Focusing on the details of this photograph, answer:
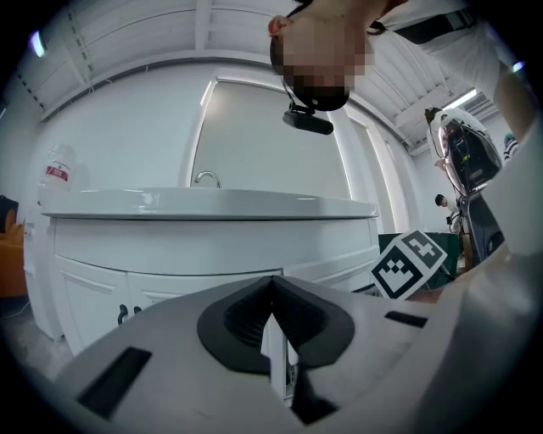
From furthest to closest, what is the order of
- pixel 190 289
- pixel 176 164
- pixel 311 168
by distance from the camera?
pixel 311 168 → pixel 176 164 → pixel 190 289

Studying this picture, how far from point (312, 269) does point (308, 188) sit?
3.168 feet

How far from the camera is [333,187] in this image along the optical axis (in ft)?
3.957

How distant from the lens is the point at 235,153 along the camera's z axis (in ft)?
3.184

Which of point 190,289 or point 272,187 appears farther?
point 272,187

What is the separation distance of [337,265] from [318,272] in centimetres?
5.7

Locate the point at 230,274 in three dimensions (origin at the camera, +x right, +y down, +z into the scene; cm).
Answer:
(-6.7, 10.0, 20.3)

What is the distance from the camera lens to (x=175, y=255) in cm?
17.7

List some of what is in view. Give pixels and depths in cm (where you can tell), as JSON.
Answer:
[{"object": "clear bottle", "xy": [55, 169]}, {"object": "white sink counter", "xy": [212, 203], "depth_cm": 19.2}]

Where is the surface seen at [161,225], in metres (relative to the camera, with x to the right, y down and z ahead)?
(-0.180, 0.017, 0.176)

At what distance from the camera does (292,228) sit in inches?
9.89

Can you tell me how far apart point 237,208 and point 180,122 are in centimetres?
102.0

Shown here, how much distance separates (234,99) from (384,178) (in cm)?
240.7

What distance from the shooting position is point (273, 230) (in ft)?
0.782

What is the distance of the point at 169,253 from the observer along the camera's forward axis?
0.571ft

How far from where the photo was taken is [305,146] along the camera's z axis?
1.209m

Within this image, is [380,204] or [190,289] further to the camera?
[380,204]

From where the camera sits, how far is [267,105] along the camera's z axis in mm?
1193
